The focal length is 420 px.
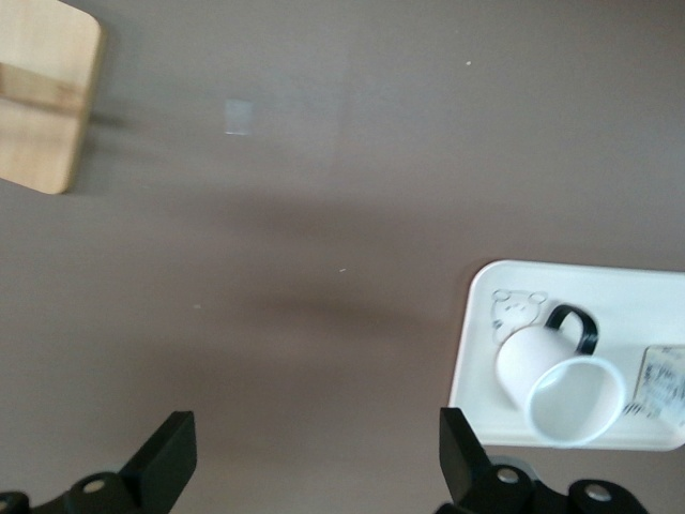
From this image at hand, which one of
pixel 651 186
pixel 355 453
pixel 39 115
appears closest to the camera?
pixel 39 115

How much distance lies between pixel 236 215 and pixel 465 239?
230mm

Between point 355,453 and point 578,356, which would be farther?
point 355,453

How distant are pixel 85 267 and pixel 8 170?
10.5cm

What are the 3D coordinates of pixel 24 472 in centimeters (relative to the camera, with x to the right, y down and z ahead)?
(-35.8, 23.5, 45.9)

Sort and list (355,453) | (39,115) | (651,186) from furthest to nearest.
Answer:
(355,453) → (651,186) → (39,115)

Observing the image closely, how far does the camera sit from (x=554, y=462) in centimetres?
50.4

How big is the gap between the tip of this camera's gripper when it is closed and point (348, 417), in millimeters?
324

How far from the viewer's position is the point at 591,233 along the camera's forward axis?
0.430m

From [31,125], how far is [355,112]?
0.940 ft

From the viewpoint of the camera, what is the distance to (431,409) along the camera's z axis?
472mm

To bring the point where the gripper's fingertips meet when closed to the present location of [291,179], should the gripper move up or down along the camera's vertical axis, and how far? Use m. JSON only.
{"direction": "up", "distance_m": 0.141}

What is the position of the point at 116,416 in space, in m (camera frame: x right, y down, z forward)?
(-0.251, 0.169, 0.449)

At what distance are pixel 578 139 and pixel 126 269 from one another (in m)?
0.463

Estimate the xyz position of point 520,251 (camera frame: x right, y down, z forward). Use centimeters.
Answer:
(18.2, -1.1, 43.0)

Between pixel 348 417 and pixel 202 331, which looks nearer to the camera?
pixel 202 331

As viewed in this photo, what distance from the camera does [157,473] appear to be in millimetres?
121

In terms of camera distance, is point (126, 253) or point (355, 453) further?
point (355, 453)

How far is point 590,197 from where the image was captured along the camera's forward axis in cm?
41.9

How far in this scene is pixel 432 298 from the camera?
1.434ft

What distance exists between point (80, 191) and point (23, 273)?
105 mm

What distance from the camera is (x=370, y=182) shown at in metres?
0.402

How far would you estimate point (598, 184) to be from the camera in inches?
16.39

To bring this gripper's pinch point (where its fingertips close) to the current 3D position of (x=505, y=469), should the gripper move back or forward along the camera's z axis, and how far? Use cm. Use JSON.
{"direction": "back", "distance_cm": 5.9}

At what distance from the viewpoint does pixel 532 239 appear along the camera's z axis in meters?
0.427

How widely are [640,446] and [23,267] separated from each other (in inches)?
28.32

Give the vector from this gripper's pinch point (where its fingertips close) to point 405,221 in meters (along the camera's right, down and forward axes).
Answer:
(0.069, -0.103, 0.250)
